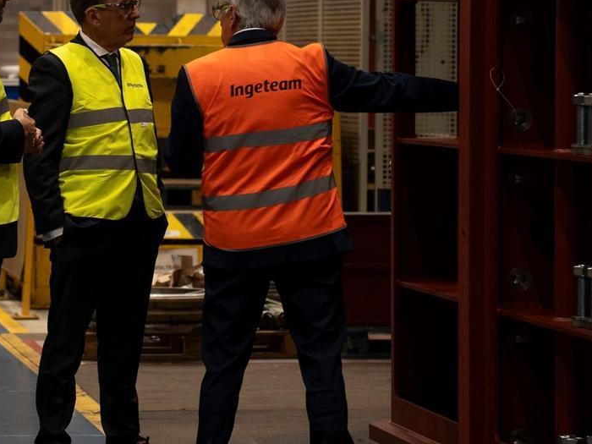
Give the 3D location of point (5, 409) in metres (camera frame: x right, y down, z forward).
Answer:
(-1.38, 0.89, 13.47)

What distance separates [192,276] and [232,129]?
295 inches

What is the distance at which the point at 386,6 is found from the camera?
740 inches

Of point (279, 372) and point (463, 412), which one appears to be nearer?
point (463, 412)

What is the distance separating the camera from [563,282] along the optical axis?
9.15m

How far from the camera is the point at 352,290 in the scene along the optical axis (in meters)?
15.9

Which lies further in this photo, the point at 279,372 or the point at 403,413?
the point at 279,372

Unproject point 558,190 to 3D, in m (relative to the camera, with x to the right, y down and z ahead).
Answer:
(0.84, -0.10, 9.11)

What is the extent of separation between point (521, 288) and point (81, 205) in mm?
1664

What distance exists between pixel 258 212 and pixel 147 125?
45.3 inches

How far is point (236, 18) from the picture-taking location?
9.61 m

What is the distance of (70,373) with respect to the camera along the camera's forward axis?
1045cm

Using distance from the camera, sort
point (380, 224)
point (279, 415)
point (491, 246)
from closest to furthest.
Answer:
1. point (491, 246)
2. point (279, 415)
3. point (380, 224)

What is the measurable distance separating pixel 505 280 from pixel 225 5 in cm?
133

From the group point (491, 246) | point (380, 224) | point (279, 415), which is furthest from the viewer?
point (380, 224)

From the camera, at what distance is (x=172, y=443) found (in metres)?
12.2

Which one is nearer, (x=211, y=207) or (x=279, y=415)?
(x=211, y=207)

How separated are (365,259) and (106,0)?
5962 millimetres

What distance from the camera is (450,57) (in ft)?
60.8

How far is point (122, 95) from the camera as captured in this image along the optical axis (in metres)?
10.3

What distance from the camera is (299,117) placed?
9.47 metres

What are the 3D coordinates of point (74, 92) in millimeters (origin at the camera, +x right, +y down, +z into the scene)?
(-790, -462, 10135)

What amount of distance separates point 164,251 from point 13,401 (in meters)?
4.44
